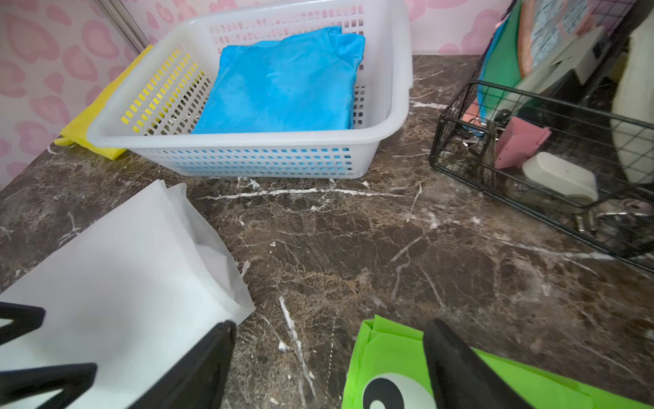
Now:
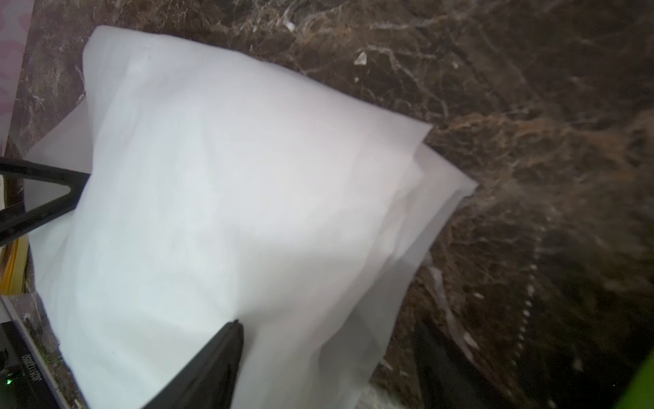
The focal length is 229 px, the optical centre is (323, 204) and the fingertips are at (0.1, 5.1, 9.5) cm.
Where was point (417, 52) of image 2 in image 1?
[295, 244]
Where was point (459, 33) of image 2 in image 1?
[309, 240]
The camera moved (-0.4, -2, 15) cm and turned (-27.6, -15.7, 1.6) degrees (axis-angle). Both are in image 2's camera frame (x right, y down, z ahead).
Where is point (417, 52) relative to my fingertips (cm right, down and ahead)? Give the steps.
Same point in image 1: (295, 244)
Lens distortion: small, but non-square pixels can throw off triangulation
Depth ≈ 10.6 cm
Right of the camera ≈ 4.3 cm
Down from the camera ≈ -6.6 cm
Offset = (right, down, depth) − fingertips = (4.3, -6.6, 10.6) − (0.1, 5.1, 9.5) = (4.2, -11.7, 1.1) cm
Would the fingertips close on that exact spot? no
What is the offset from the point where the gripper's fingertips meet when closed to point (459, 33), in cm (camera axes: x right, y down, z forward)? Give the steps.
Same point in image 1: (309, 240)
Lens distortion: small, but non-square pixels can throw off triangulation
Depth ≈ 9.9 cm
Right of the camera ≈ 5.9 cm
Down from the camera ≈ -7.0 cm
Offset = (right, down, depth) − fingertips = (5.9, -7.0, 9.9) − (0.1, 5.1, 9.5) = (5.8, -12.1, 0.4) cm
Would the fingertips close on that exact spot? no
